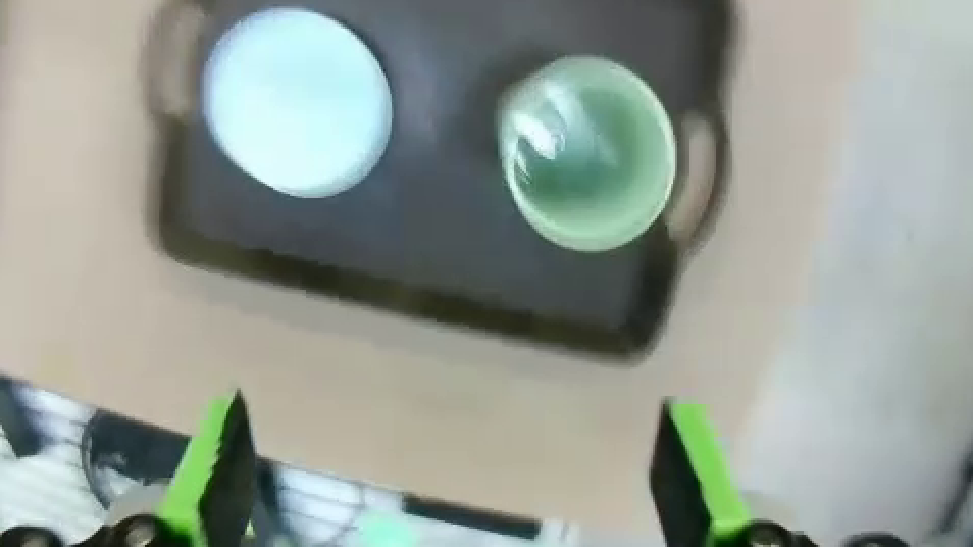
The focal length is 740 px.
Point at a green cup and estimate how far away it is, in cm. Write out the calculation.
Position in the image: (615, 158)
Endpoints: (546, 67), (632, 239)
Size in the image = sqrt((632 - 546)^2 + (239 - 67)^2) = 192 px
Actual size: about 9.9 cm
Distance = focal length * actual size / size in the image = 740 * 9.9 / 192 = 38.2 cm
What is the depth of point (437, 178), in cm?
53.1
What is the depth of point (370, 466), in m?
0.585
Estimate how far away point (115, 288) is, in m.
0.556
